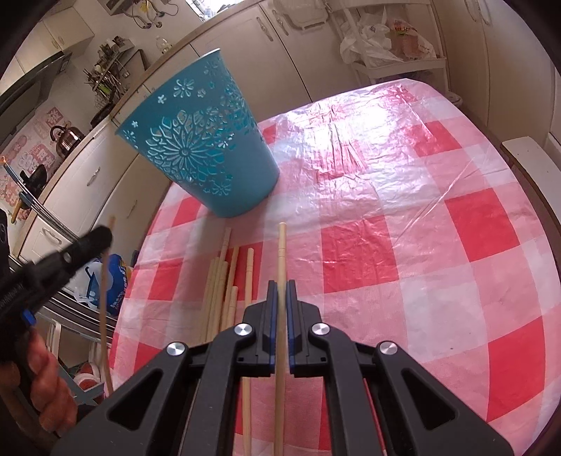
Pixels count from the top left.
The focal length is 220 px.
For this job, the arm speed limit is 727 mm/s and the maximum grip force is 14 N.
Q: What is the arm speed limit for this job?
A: 727 mm/s
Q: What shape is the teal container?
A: It is shaped like a round tumbler, wider at its open rim than at its base.
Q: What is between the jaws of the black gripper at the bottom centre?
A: A thin, light-coloured stick is between the jaws.
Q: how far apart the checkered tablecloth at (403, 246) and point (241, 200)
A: 16.1 centimetres.
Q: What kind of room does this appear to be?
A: It appears to be a kitchen, with pale cabinets around a table.
